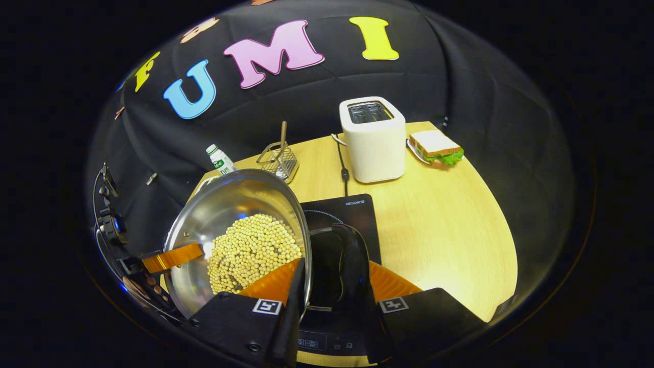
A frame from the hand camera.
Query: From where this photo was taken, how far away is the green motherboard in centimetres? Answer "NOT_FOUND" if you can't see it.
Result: NOT_FOUND
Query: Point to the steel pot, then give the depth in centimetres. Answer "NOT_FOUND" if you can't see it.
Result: (230, 205), 23.4 cm
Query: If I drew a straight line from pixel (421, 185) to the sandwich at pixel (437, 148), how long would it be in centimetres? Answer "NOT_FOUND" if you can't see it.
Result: 11.5 cm
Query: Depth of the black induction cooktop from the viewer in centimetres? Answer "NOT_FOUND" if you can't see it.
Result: 28.3 cm
